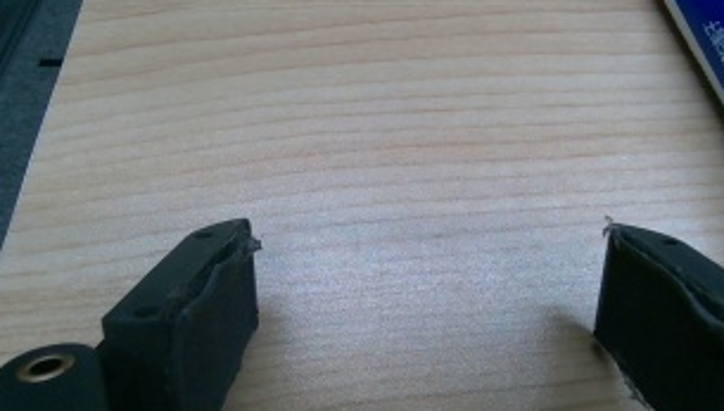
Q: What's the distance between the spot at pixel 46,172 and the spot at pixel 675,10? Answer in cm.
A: 17.3
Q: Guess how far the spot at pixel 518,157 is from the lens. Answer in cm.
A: 12.6
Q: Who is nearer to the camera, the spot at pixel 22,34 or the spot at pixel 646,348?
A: spot at pixel 646,348
